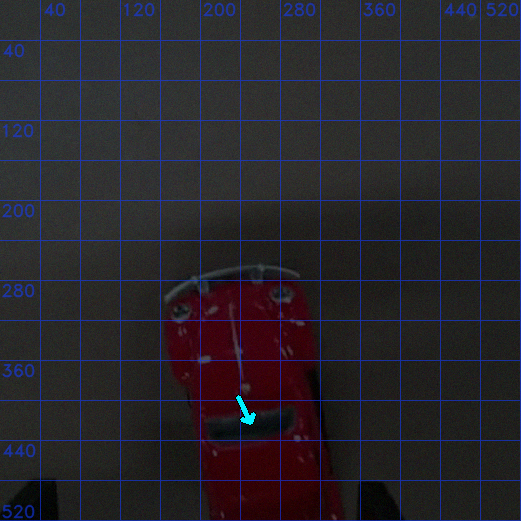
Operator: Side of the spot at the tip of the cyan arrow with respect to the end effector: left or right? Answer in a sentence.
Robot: Measured against the claw, the spot at the tip of the cyan arrow lies right.
